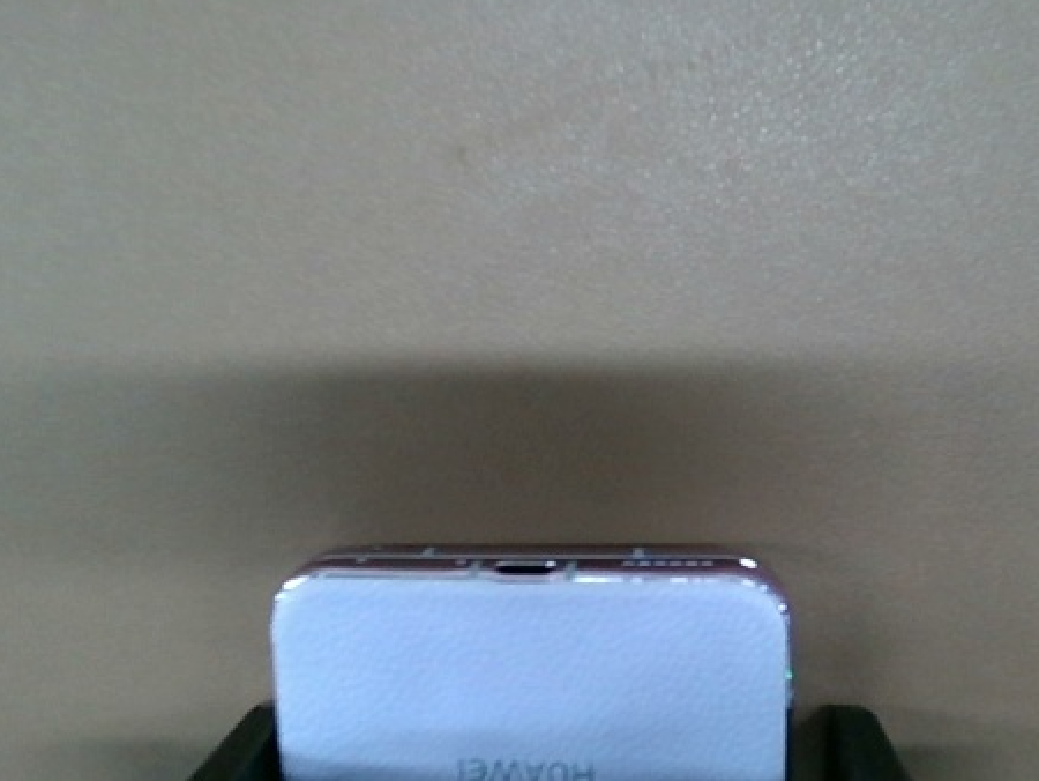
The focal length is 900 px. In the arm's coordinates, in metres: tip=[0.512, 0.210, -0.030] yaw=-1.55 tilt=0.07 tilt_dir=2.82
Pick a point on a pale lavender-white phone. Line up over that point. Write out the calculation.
Pale lavender-white phone: at (534, 740)
Going straight down, the gripper lands at: (565, 729)
Gap right in the picture ≈ -0.001 m
Gap up in the picture ≈ 0.019 m
Picture right, in the arm's axes = (cos(yaw), sin(yaw)) = (cos(-1.55), sin(-1.55)) = (0.021, -1.000)
Picture up, in the arm's axes = (-sin(yaw), cos(yaw)) = (1.000, 0.021)
Move = gap right × picture right + gap up × picture up = -0.001 × (0.021, -1.000) + 0.019 × (1.000, 0.021) = (0.019, 0.001) m
New position = tip + move = (0.512, 0.210) + (0.019, 0.001) = (0.531, 0.211) m
Distance to move = √(0.019² + 0.001²) = 0.019 m
Lined up before the move (within 0.02 m)? 0.019 < 0.02, so yes
